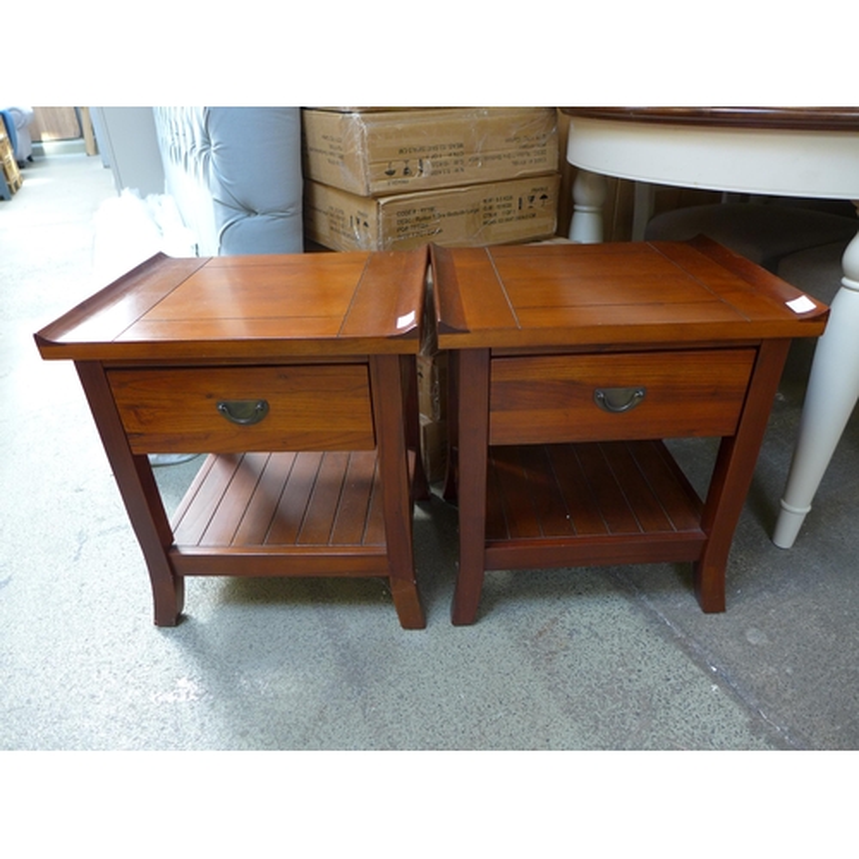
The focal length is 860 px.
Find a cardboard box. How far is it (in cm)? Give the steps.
Pixel: (433, 215)
Endpoints: (304, 222), (557, 208)
Size in the image = √((557 − 304)² + (222 − 208)²) = 253 px
Actual size ≈ 52.5 cm
Distance = focal length × actual size / size in the image = 860 × 52.5 / 253 = 178.5 cm
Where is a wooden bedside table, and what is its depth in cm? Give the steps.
Pixel: (607, 401)
Endpoints: (452, 610), (751, 263)
Size in the image = √((751 − 452)² + (610 − 263)²) = 458 px
Actual size ≈ 70.2 cm
Distance = focal length × actual size / size in the image = 860 × 70.2 / 458 = 131.8 cm
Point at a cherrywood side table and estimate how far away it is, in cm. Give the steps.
Pixel: (263, 411)
Endpoints: (112, 284), (421, 607)
Size in the image = √((421 − 112)² + (607 − 284)²) = 447 px
Actual size ≈ 68.2 cm
Distance = focal length × actual size / size in the image = 860 × 68.2 / 447 = 131.2 cm
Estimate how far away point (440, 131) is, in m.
1.669
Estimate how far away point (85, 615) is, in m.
1.542
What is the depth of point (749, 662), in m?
1.420
